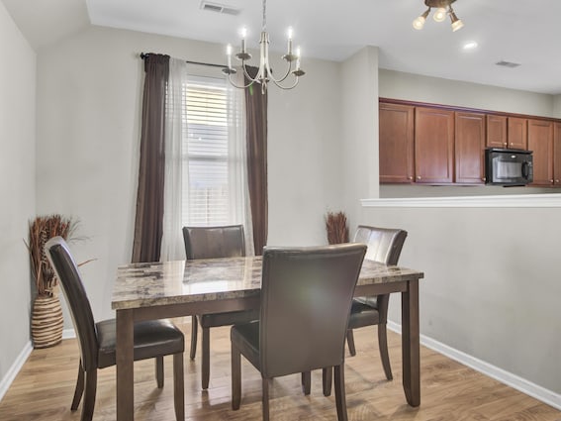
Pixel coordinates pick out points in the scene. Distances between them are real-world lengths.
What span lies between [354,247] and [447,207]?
5.25 ft

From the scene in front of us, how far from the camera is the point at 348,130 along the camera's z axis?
4.19 meters

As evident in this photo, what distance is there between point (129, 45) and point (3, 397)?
3.00 meters

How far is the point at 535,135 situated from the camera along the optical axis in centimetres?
519

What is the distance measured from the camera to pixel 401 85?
15.1 feet

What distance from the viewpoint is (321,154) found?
4.22 m

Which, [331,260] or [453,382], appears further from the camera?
[453,382]

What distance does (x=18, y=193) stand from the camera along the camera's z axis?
2.63 meters

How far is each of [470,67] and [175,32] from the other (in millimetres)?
3509

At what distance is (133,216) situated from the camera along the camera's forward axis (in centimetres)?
342

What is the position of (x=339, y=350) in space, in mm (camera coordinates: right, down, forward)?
(289, 682, 1787)

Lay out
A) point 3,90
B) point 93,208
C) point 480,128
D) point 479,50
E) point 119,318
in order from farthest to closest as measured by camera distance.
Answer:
point 480,128
point 479,50
point 93,208
point 3,90
point 119,318

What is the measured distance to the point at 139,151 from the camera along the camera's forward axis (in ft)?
11.3

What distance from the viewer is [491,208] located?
2538mm

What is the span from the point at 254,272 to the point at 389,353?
1.56 metres

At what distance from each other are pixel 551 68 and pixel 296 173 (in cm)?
347

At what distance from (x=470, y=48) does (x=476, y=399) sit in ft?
11.3

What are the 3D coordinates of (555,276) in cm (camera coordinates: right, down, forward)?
(159, 38, 216)

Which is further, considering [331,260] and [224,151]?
[224,151]

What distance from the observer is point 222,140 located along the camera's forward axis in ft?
12.4

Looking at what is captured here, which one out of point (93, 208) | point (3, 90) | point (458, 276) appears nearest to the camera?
point (3, 90)

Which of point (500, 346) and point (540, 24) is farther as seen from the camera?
point (540, 24)

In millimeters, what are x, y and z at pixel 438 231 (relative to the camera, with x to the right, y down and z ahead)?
(1272, 167, 2970)
